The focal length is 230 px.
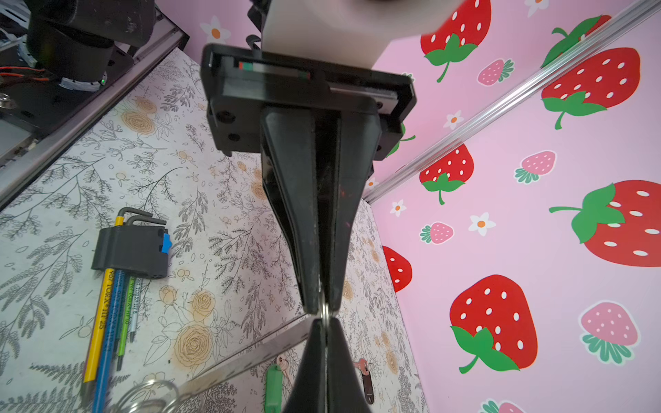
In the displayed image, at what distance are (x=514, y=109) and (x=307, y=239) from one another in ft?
2.921

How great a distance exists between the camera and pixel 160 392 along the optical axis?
0.210 m

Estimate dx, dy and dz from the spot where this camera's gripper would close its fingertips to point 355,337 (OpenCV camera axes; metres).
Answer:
(0.057, 0.196, 0.351)

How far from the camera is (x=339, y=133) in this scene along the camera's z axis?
0.330ft

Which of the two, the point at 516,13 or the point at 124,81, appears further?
the point at 516,13

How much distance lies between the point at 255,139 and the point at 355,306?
456 millimetres

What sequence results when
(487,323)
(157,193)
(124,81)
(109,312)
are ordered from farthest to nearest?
(487,323) > (124,81) > (157,193) > (109,312)

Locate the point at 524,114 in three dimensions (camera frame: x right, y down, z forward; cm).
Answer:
(58.2, -23.8, 68.0)

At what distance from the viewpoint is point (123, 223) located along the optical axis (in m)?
0.239

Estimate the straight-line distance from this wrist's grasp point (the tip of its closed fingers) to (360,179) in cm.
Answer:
6.2

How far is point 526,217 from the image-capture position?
57.2 cm

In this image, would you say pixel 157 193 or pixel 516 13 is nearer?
pixel 157 193

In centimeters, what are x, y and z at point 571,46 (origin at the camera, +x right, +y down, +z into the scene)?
(67.7, -39.8, 63.7)

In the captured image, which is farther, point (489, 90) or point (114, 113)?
point (489, 90)

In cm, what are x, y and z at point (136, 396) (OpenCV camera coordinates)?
(-16.3, 15.7, 19.7)

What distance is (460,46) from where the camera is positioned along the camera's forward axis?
2.013 ft

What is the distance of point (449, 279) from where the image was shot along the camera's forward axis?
0.627m

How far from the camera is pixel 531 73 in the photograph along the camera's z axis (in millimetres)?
677

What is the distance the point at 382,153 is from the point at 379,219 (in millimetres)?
759

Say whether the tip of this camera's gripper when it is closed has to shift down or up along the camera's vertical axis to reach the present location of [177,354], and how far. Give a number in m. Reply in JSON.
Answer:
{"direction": "down", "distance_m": 0.094}

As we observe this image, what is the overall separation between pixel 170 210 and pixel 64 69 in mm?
183

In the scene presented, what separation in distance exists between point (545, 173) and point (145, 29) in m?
0.836

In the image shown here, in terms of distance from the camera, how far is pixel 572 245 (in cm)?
49.5

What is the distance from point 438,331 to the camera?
0.592 metres

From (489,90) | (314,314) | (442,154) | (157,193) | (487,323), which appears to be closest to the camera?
(314,314)

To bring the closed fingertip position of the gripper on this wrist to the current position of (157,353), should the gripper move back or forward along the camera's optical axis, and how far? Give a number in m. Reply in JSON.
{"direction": "forward", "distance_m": 0.127}

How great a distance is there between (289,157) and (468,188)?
0.754m
